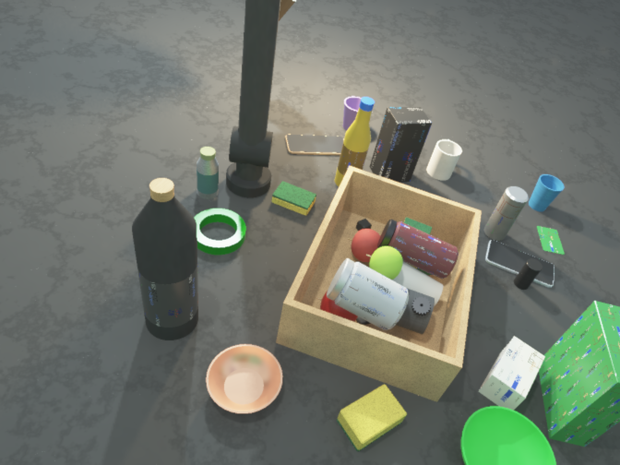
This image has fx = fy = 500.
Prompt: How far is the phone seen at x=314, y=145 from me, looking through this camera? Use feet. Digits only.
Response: 4

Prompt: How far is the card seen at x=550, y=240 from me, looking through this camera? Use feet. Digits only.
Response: 4

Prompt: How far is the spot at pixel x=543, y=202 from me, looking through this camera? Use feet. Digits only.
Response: 4

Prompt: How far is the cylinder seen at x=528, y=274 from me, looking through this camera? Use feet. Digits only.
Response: 3

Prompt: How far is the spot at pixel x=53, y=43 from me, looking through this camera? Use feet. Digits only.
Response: 5

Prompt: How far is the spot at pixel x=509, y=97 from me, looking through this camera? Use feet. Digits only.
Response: 6

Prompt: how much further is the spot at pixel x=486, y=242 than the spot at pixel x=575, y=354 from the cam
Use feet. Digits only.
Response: 1

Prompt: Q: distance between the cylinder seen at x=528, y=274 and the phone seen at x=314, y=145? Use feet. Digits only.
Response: 2

